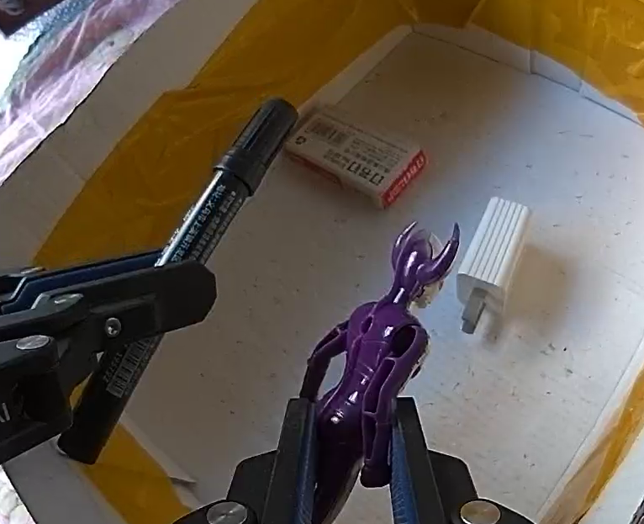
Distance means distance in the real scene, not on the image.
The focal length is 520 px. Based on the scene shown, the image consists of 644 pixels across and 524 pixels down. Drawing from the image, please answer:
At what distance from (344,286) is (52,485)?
6.50 inches

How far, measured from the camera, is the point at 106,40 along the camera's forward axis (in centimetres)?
44.2

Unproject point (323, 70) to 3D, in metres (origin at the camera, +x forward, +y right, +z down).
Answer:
(0.293, 0.000, -0.114)

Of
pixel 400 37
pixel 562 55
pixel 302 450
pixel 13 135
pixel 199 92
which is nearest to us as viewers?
pixel 302 450

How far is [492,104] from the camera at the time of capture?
0.932 ft

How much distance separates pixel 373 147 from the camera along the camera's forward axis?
270 mm

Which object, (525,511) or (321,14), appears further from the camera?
(321,14)

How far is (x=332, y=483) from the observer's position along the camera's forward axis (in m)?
0.112

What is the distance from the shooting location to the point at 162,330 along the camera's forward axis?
140 mm

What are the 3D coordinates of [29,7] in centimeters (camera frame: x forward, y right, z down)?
(50.7, -36.0, -31.4)

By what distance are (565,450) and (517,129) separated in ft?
0.571

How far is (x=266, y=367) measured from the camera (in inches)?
9.55

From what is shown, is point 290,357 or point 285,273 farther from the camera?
point 285,273

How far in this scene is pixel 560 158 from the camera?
255 millimetres

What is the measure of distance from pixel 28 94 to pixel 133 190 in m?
0.317

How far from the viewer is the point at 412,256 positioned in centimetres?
13.2

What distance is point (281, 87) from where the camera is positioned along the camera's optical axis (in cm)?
27.5

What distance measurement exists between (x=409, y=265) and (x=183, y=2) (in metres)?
0.160

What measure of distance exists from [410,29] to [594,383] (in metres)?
0.252

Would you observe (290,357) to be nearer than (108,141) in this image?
No

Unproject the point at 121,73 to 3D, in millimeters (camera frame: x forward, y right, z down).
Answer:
(198, -85, -80)

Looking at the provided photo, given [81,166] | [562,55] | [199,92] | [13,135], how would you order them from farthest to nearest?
[13,135], [562,55], [199,92], [81,166]

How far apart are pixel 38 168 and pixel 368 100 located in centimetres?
19.7
